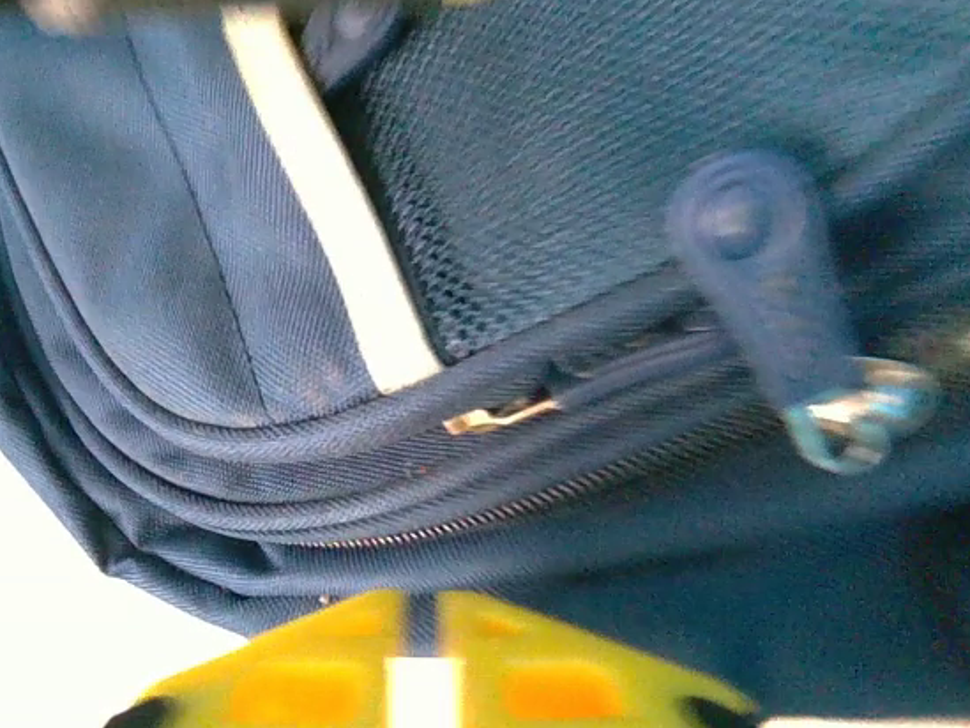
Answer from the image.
Measured from the fingertips, the backpack seen at <163, 204> is 3 inches away.
